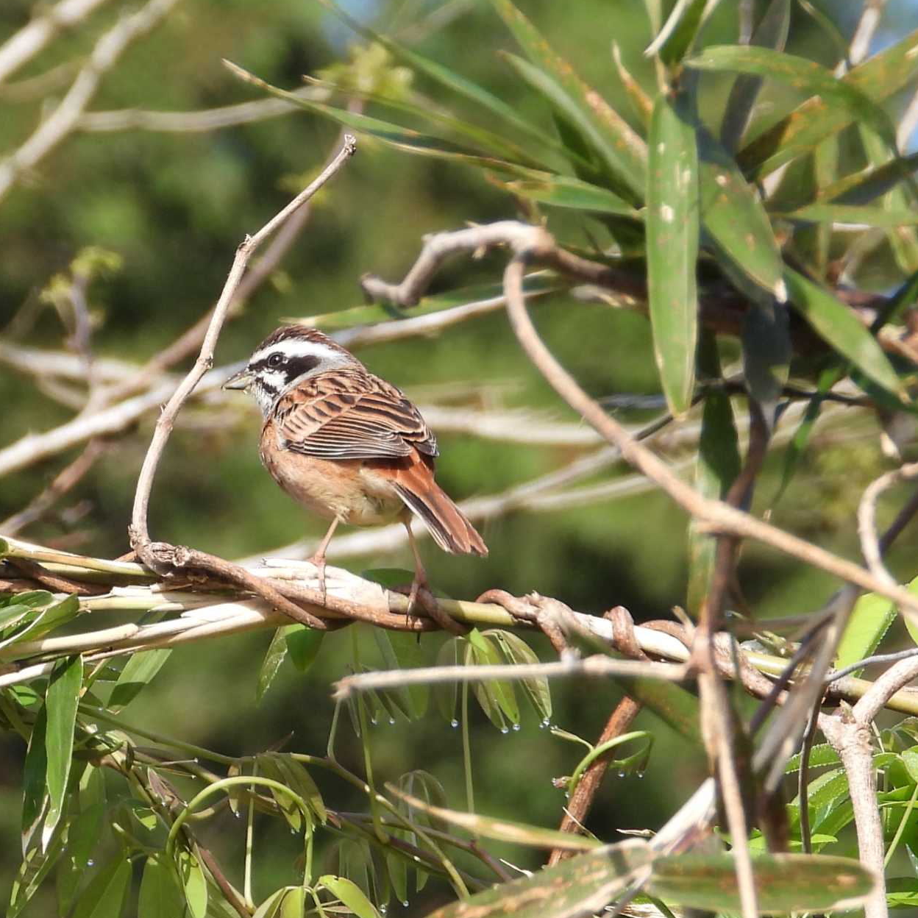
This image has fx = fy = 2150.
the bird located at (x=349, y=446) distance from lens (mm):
862
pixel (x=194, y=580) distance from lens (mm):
552
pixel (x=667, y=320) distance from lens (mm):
460
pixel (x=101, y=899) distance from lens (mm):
585
